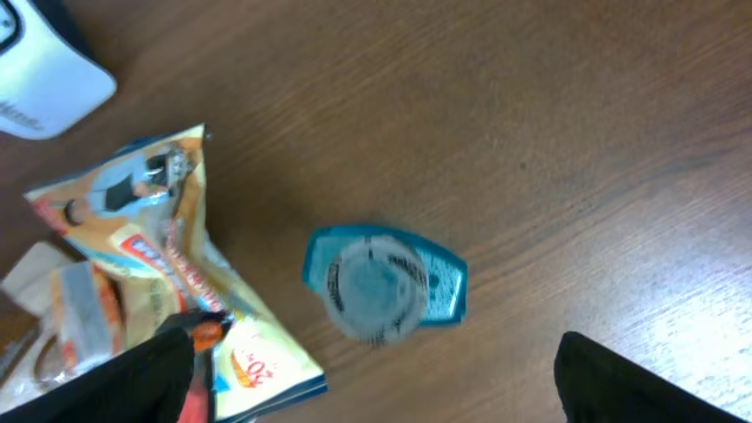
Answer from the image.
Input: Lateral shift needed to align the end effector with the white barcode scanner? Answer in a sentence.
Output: Laterally, the white barcode scanner lies away from the gripper tips by 23.9 centimetres to the left.
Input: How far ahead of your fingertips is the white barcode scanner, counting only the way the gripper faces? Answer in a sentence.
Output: Ignoring sideways offset, the white barcode scanner is ahead of the fingertips along the approach axis by 22.4 centimetres.
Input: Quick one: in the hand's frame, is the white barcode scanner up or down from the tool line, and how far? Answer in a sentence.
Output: The TCP, moving up or down in the tool frame to center on the white barcode scanner, needs to go 4.0 centimetres up.
